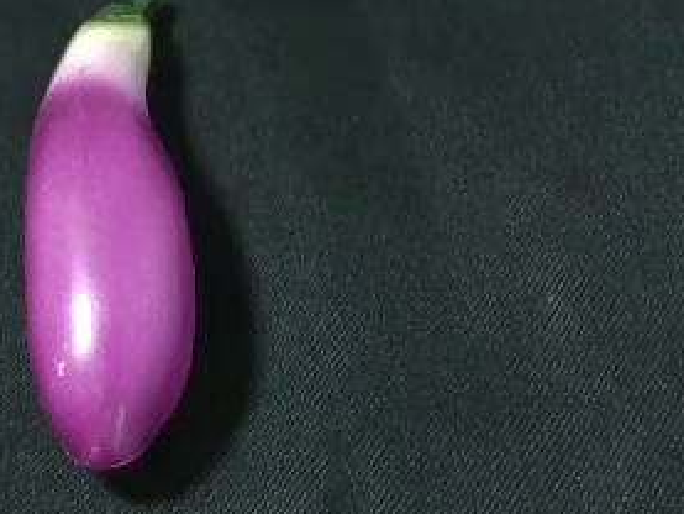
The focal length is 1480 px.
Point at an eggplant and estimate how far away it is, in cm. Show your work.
Location: (107, 253)
Opposite edges: (25, 228), (188, 228)
Size in pixels = 188 − 25 = 163 px
Real size ≈ 4.8 cm
Distance = focal length × real size / size in pixels = 1480 × 4.8 / 163 = 43.6 cm
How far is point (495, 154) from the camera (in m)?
0.483
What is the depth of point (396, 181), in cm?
47.9
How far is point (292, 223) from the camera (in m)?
0.471
